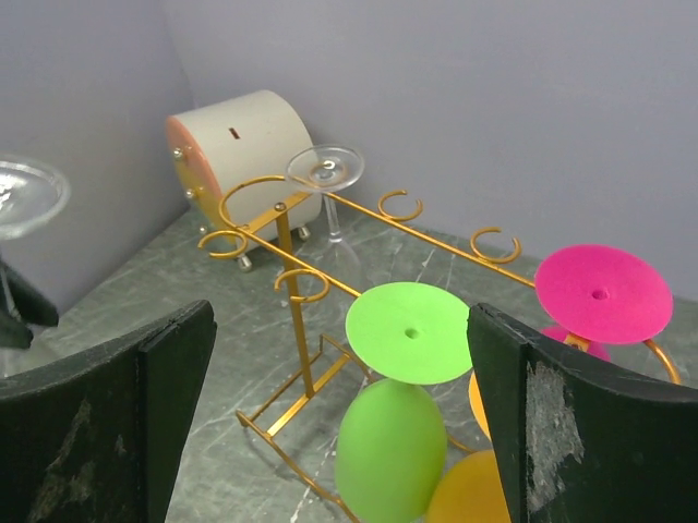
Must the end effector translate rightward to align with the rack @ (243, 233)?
nope
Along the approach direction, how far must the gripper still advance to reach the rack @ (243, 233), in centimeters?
approx. 13.5 cm
